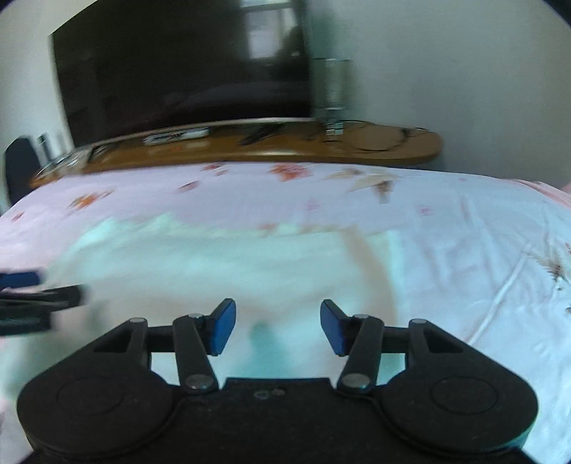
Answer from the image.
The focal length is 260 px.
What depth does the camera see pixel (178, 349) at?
71 mm
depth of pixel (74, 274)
246 mm
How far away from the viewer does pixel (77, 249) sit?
284 mm
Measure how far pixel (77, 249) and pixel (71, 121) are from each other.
1130 mm
